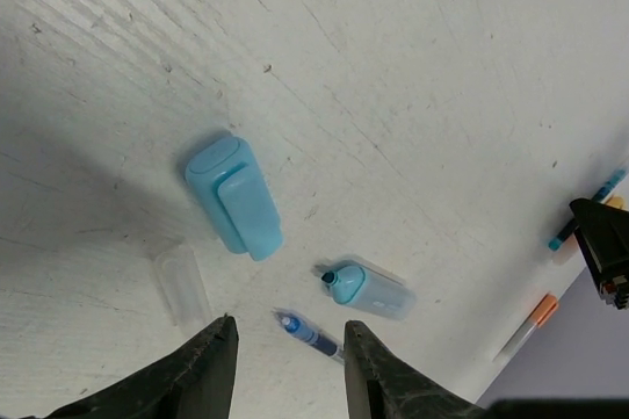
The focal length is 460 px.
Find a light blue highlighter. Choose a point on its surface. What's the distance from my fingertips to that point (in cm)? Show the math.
Where the fingertips would meet: pixel (289, 329), depth: about 14.9 cm
Light blue highlighter: pixel (225, 180), depth: about 14.2 cm
Forward = object depth - fingertip depth = 14.2 - 14.9 = -0.7 cm
Right of the fingertips: about -2.0 cm
Down from the fingertips: about -4.7 cm
Straight-line distance = sqrt(forward^2 + right^2 + down^2) = sqrt((-0.7)^2 + (-2.0)^2 + (-4.7)^2) = 5.2 cm
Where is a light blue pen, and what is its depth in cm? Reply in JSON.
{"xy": [293, 323], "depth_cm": 23.3}
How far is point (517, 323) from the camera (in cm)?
58.4
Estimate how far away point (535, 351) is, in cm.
72.3
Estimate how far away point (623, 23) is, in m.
0.292
